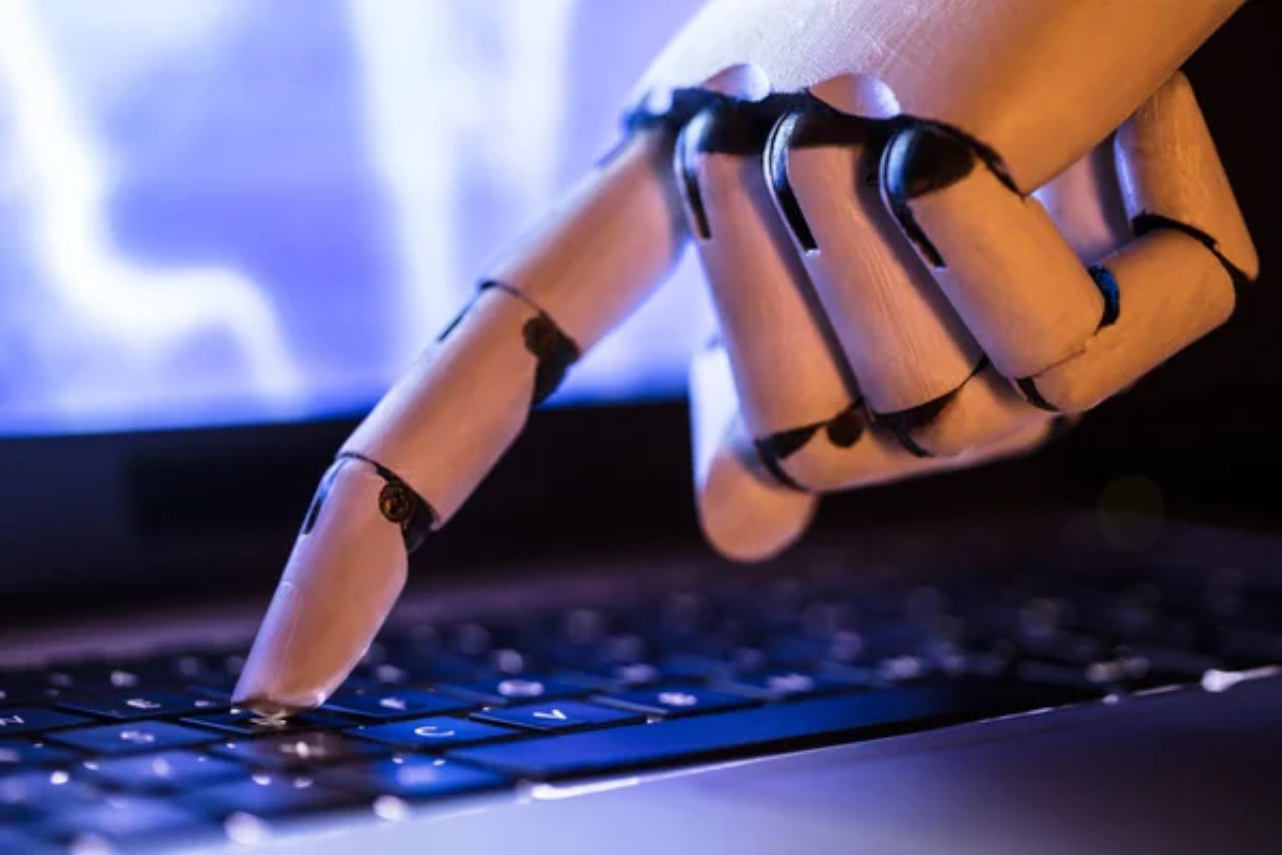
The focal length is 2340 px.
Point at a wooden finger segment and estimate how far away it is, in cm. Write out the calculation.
Pixel: (755, 283)
Edge pixels: (704, 116), (802, 424)
Span in pixels = √((802 - 704)² + (424 - 116)²) = 323 px
Physical span ≈ 4.1 cm
Depth = focal length · physical span / span in pixels = 2340 · 4.1 / 323 = 29.7 cm
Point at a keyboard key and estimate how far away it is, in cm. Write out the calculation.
Pixel: (757, 729)
Edge pixels: (449, 755), (1073, 695)
Span in pixels = √((1073 - 449)² + (755 - 695)²) = 627 px
Physical span ≈ 8.0 cm
Depth = focal length · physical span / span in pixels = 2340 · 8.0 / 627 = 29.9 cm
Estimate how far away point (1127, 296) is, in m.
0.285
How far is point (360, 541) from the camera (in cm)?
29.5
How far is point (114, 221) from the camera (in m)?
0.402
